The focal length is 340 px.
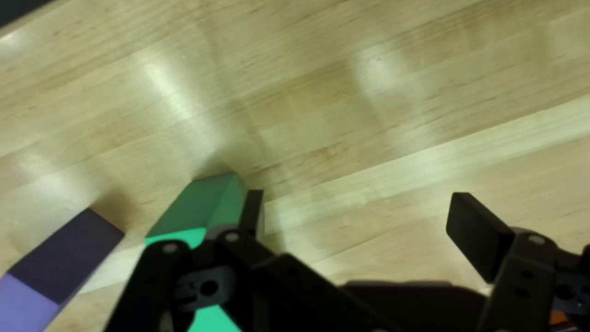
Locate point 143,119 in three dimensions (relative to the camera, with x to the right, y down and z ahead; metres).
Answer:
(-0.106, -0.033, 0.236)

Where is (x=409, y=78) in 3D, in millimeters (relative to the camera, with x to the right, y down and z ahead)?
(72, -56, 214)

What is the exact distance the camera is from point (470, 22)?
0.657ft

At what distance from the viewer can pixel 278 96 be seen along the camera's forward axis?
8.82 inches

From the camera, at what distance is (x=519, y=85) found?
0.211m

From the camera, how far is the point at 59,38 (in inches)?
8.64

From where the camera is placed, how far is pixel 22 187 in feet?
0.864

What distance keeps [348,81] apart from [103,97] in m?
0.167

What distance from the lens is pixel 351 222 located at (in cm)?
25.6

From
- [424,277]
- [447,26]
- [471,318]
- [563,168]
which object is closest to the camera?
[471,318]

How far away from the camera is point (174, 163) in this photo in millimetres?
247

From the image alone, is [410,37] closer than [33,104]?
Yes

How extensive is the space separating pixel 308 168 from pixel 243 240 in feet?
0.441

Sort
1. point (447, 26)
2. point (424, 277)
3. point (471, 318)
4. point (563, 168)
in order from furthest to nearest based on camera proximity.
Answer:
point (424, 277) > point (563, 168) > point (447, 26) > point (471, 318)

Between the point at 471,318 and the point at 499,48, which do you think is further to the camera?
the point at 499,48

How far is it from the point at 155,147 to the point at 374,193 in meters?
0.162

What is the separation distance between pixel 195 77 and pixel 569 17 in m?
0.228

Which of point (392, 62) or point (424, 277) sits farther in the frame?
point (424, 277)

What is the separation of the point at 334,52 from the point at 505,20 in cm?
10.1

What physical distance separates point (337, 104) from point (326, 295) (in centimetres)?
16.1

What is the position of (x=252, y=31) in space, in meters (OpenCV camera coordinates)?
(-0.026, -0.084, 0.210)

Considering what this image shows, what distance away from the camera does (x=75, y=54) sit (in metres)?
0.223

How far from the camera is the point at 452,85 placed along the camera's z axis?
0.703 ft
